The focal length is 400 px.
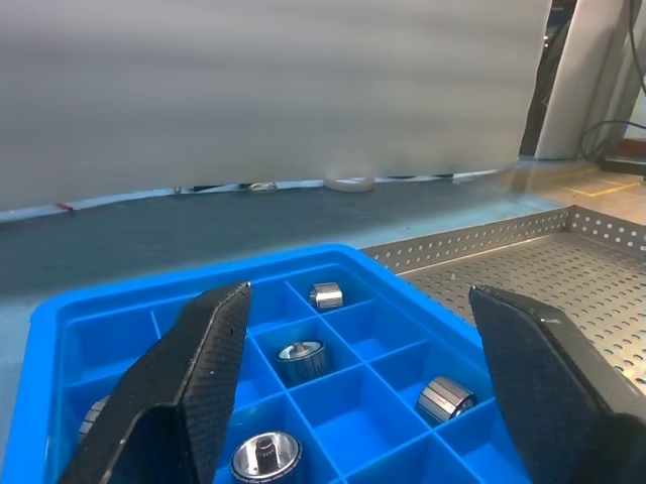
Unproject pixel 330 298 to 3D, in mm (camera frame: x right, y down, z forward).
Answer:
(6, 42, 312)

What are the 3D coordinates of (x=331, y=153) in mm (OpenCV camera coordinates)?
(15, -159, 698)

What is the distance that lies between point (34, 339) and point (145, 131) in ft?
1.312

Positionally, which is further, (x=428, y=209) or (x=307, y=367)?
(x=428, y=209)

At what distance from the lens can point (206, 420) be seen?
7.2 centimetres

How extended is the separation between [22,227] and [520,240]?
0.629 meters

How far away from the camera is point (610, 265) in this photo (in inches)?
18.62

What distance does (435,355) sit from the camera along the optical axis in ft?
0.840

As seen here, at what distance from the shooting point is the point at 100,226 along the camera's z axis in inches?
19.80

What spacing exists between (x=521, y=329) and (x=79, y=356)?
0.831 ft

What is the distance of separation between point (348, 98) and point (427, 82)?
16.2cm

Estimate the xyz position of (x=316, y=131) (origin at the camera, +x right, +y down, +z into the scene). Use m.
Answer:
(-0.011, -0.190, 0.667)

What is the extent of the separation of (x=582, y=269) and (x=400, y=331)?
0.990 feet

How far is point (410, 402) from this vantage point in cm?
24.9

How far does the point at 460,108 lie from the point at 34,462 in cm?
80.8

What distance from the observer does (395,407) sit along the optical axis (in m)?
0.216

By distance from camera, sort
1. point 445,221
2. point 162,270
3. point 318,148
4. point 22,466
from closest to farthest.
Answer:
1. point 22,466
2. point 162,270
3. point 445,221
4. point 318,148

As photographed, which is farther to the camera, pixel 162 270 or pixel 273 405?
pixel 162 270

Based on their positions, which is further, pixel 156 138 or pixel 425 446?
pixel 156 138

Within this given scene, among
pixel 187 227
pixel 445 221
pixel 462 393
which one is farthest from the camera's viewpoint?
pixel 445 221

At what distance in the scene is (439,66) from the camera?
713 millimetres

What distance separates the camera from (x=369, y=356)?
290mm

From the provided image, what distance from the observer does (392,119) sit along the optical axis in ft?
2.354
